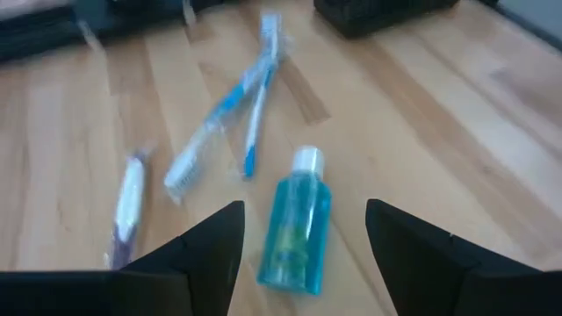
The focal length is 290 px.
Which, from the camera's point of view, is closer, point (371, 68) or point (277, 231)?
point (277, 231)

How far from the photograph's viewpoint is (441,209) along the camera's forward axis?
18.9 centimetres

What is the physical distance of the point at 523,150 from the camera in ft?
0.693

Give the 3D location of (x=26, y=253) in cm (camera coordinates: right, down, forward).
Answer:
(-16.9, 6.1, 18.6)

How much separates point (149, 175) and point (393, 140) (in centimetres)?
19.0

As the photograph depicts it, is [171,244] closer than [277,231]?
Yes

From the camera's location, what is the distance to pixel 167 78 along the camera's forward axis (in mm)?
277

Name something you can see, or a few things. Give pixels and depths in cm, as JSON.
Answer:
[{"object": "bottle", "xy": [297, 223], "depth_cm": 16.7}]

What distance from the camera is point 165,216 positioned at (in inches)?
7.70

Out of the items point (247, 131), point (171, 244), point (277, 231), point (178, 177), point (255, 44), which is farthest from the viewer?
point (255, 44)

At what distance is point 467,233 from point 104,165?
0.870 ft

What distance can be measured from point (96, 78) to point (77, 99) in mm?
30

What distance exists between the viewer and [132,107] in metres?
0.257

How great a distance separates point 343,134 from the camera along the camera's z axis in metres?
0.228

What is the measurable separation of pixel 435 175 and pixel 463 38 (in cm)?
18.1

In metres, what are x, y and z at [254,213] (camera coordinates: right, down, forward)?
(-0.019, 0.036, 0.194)

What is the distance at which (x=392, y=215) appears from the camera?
0.089m

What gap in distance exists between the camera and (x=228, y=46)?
0.302m
